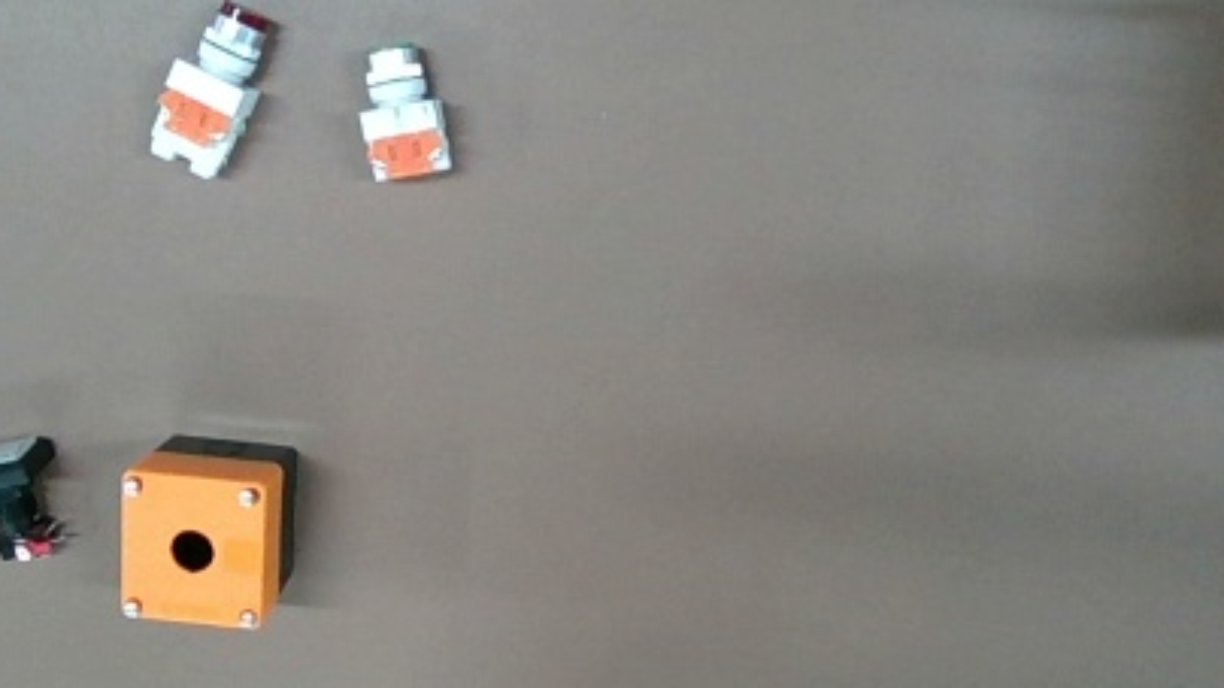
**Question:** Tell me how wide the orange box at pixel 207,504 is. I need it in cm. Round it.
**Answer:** 8 cm

